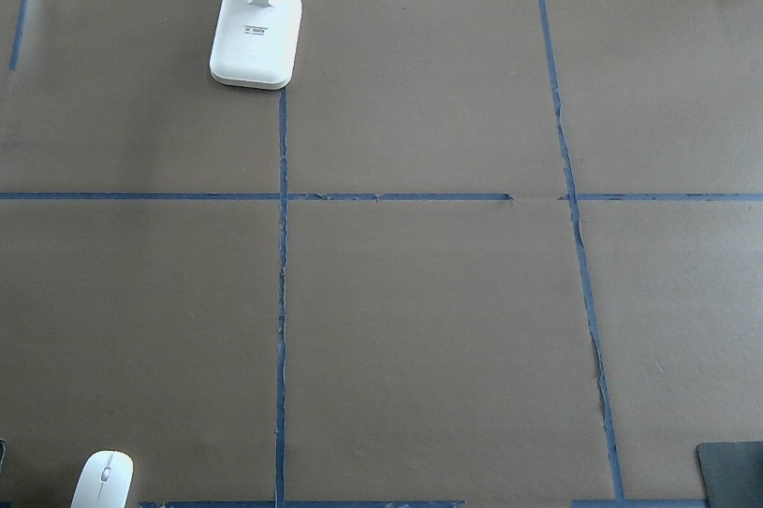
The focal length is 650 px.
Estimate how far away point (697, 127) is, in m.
0.942
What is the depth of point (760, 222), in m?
0.891
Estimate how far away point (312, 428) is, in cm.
78.8
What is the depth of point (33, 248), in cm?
86.7
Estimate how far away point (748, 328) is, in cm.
83.2
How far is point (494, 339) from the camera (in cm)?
82.9
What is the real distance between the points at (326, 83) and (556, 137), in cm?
34.0
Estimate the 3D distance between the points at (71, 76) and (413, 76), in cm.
50.8
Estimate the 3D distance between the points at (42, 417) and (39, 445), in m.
0.033
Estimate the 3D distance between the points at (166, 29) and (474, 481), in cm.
77.0
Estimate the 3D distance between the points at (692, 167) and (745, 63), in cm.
20.8
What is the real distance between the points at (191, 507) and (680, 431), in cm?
59.3
